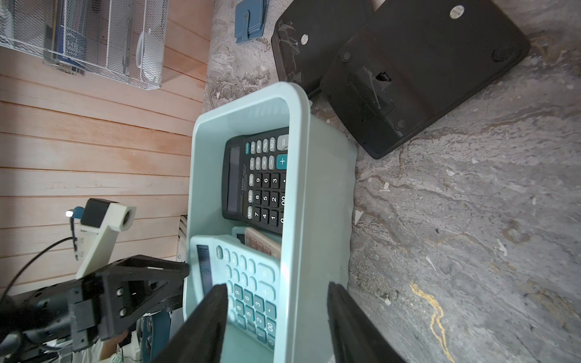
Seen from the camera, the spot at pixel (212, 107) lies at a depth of 0.595 meters.
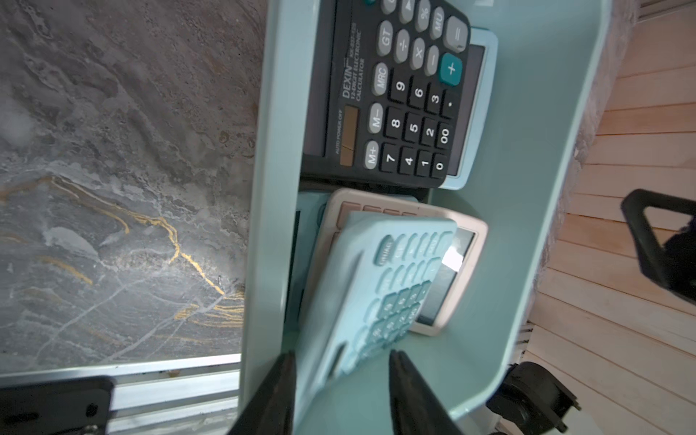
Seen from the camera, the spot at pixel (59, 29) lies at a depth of 0.138 meters.
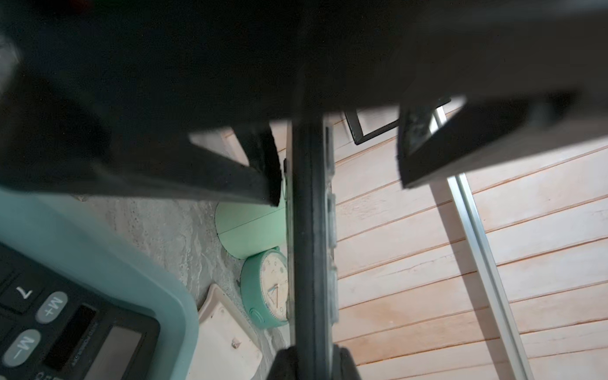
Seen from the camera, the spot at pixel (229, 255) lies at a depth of 0.493 meters.
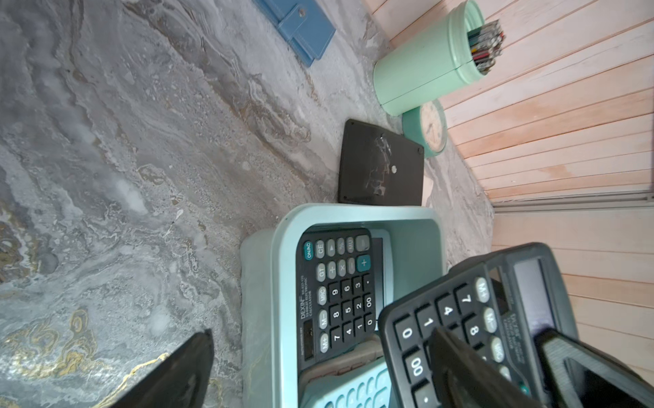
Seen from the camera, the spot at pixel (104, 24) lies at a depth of 0.201 meters.
